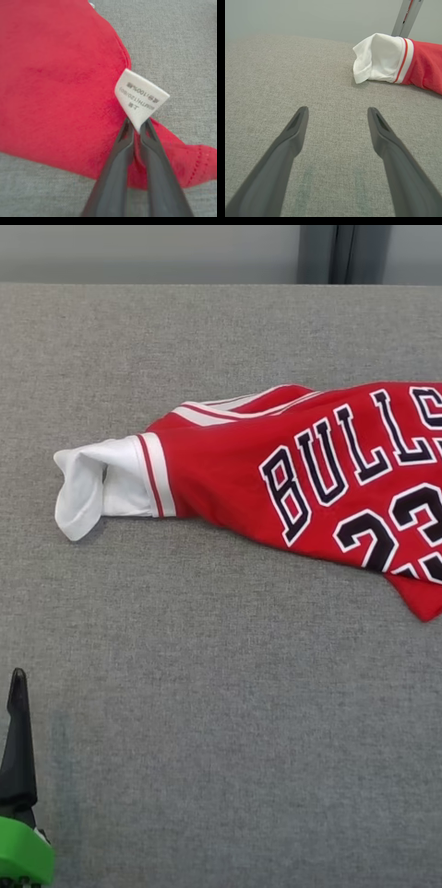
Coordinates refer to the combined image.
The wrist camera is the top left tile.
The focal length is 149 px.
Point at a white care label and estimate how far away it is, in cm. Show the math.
Position in the image: (140, 96)
Edges: (117, 82), (153, 113)
Apparent size = sqrt((153 - 117)**2 + (113 - 82)**2) = 48 px
True size ~ 2.5 cm
Depth = focal length * true size / apparent size = 149 * 2.5 / 48 = 7.8 cm
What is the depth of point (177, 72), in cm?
12.5
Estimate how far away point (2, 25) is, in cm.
10.6
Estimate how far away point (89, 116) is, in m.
0.093
